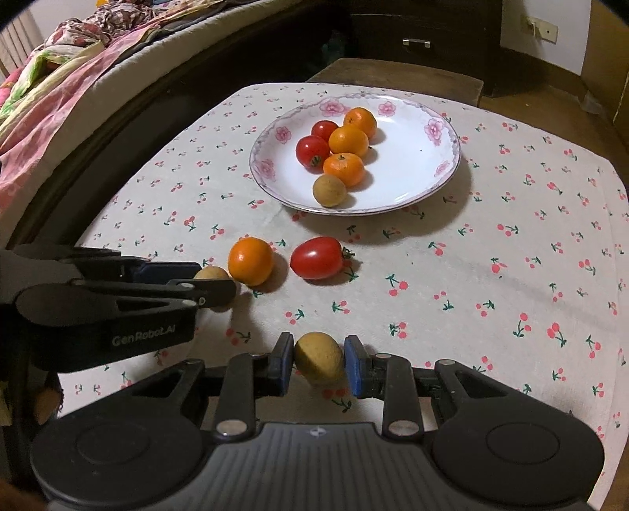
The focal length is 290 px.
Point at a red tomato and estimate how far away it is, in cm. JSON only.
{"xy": [317, 260], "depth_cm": 19.4}
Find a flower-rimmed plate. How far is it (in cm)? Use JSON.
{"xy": [413, 155], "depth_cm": 25.0}
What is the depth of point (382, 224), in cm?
22.3
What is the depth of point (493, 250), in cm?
19.4
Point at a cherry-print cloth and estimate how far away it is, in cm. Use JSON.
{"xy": [503, 274], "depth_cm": 18.3}
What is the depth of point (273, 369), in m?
0.10
